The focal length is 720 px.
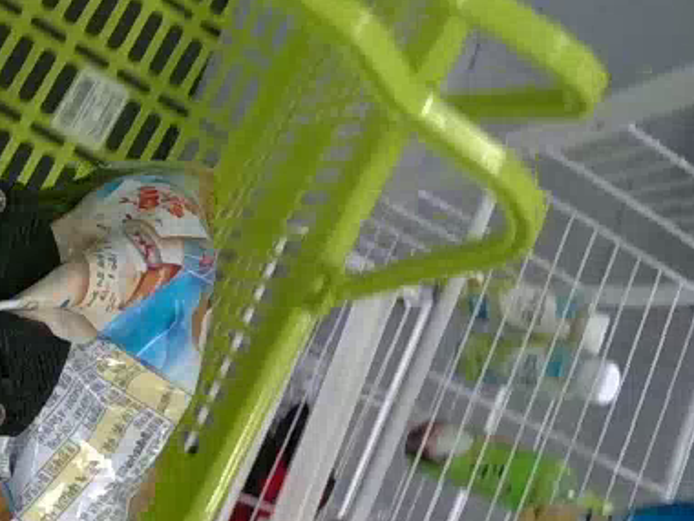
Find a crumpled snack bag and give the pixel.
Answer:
[112, 390]

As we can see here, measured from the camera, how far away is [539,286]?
0.766 meters

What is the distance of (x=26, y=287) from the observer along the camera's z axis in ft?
0.498

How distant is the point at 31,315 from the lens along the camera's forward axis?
0.152 m

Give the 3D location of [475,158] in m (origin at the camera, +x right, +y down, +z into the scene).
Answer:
(0.029, -0.023, 0.169)

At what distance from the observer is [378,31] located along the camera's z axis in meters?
0.152

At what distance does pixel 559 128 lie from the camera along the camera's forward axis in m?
0.481

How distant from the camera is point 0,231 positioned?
0.464ft

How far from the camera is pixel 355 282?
0.291 meters

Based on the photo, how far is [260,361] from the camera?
30.7 centimetres
